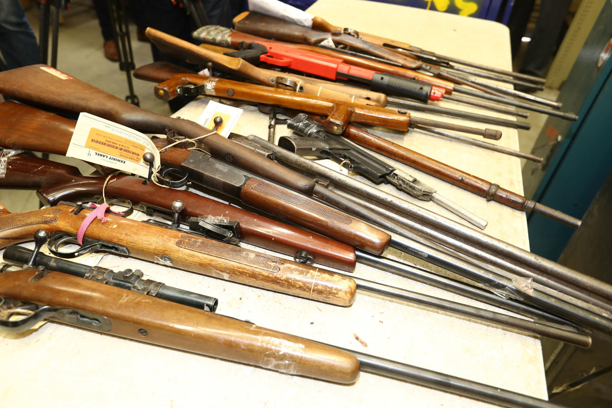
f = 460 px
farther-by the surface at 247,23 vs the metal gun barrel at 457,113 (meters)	0.186
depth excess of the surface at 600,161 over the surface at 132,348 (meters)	0.416
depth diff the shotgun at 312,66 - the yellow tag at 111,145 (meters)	0.360
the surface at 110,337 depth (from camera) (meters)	0.613
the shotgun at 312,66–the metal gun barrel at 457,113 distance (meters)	0.337
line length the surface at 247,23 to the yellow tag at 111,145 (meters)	0.638
